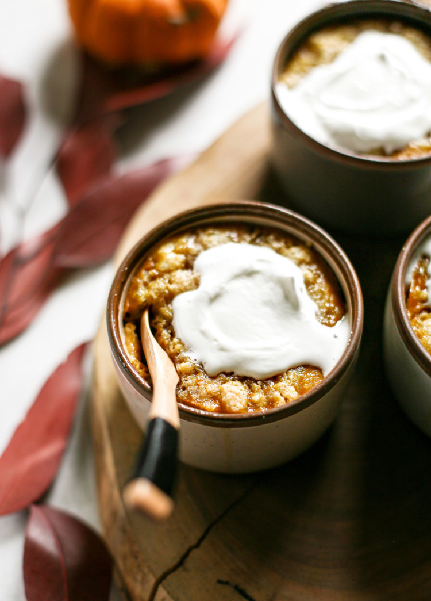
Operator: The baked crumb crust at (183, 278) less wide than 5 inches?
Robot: Yes
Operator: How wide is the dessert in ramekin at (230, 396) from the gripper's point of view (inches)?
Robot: 3.6 inches
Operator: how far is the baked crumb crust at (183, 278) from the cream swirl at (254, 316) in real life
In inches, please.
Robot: 1.3 inches
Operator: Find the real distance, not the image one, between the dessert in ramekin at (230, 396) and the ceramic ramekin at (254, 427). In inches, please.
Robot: 0.6 inches
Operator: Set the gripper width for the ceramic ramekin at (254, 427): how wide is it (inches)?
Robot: 3.7 inches
